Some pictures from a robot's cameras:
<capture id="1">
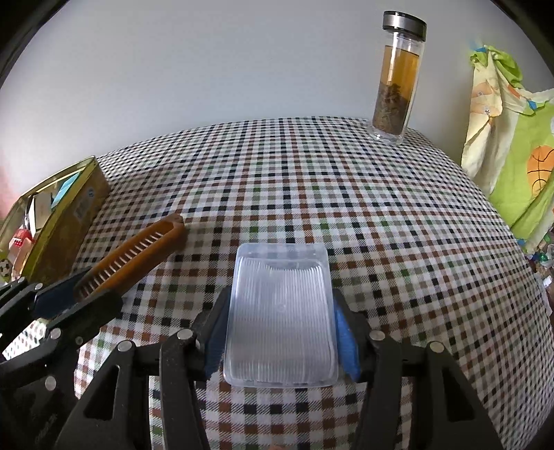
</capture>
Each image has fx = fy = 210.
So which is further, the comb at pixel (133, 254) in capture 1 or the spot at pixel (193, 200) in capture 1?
the spot at pixel (193, 200) in capture 1
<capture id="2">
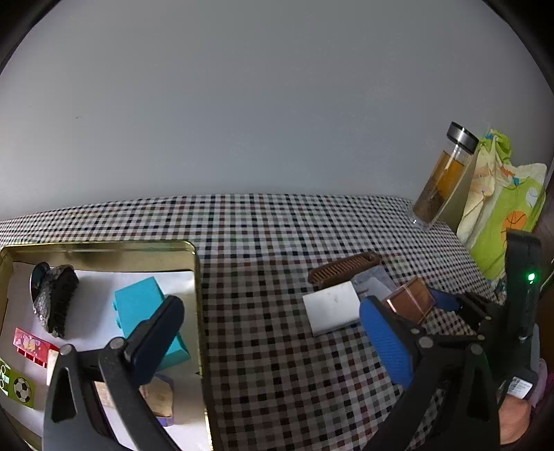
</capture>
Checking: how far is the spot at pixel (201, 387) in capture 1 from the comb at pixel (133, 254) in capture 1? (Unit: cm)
around 8.8 cm
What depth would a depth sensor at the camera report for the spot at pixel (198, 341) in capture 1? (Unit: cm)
around 6.8 cm
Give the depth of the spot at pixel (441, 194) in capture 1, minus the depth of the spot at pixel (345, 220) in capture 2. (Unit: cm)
-10.5 cm
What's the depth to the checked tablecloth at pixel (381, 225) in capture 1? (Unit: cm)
around 15.8 cm
